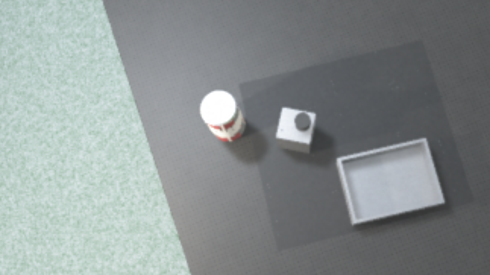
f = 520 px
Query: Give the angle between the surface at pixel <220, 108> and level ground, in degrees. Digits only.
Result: 0
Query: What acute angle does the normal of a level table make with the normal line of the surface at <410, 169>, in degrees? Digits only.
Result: 0
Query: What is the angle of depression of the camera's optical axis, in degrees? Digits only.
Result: 74
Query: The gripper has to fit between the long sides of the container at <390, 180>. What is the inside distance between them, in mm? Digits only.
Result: 115
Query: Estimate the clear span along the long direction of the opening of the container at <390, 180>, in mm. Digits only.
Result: 161
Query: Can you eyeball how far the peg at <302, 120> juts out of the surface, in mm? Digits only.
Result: 25
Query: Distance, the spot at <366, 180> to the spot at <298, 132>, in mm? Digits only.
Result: 168
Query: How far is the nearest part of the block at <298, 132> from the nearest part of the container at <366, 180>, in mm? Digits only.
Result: 56
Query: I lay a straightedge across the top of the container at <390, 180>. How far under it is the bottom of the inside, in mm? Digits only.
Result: 36
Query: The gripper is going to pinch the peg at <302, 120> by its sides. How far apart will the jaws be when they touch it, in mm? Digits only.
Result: 29
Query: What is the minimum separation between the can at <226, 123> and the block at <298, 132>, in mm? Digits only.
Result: 74
